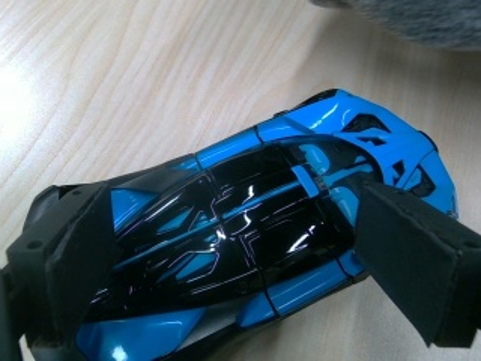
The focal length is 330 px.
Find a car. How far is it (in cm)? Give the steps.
Pixel: (235, 217)
Opposite edges: (215, 142), (285, 315)
Size in the image = √((285 - 215)² + (315 - 142)²) = 187 px
Actual size ≈ 5.7 cm
Distance from the camera = focal length × actual size / size in the image = 330 × 5.7 / 187 = 10.1 cm
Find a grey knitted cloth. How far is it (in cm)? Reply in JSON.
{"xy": [456, 24], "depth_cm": 11.4}
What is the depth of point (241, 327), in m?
0.088
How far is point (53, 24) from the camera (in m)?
0.191
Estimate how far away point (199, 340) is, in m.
0.085
